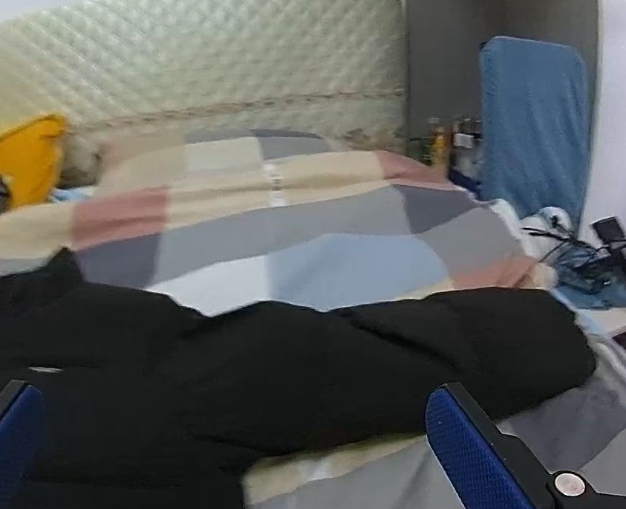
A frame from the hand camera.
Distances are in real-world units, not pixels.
est. distance the spot at [505, 72] to the spot at [526, 111]: 11 centimeters
3D dist the spot at [305, 250] to the spot at [109, 161]: 64 centimeters
the spot at [305, 250] depth from viewpoint: 68 centimeters
